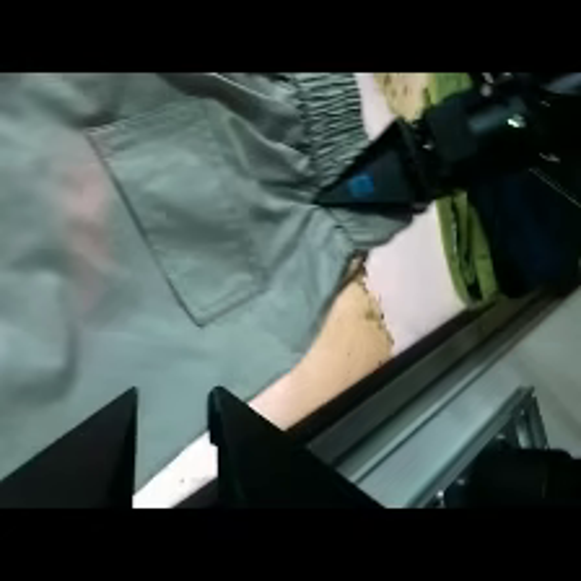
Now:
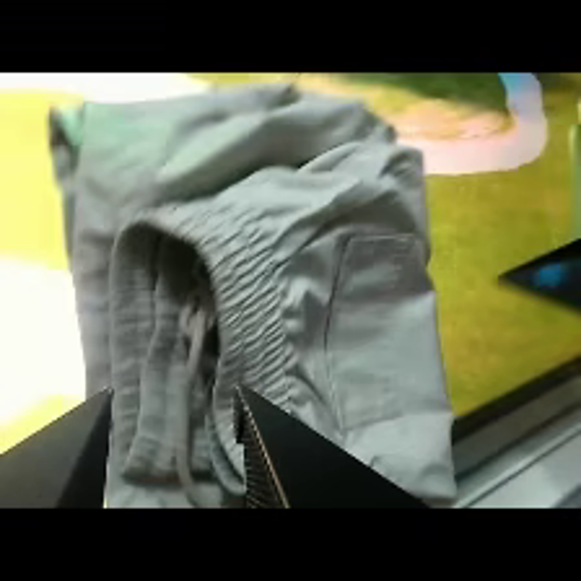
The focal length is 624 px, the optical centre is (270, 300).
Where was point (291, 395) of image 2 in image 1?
hidden
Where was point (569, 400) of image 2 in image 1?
[446, 373]
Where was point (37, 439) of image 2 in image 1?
on the gripper
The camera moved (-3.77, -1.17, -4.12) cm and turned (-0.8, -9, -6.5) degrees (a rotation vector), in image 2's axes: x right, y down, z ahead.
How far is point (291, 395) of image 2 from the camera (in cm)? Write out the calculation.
In image 1: hidden, so can't triangulate
Estimated depth ~ 36.0 cm
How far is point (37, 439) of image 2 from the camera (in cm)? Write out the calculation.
In image 1: it moves with the camera, so can't triangulate
Estimated depth ~ 12.3 cm
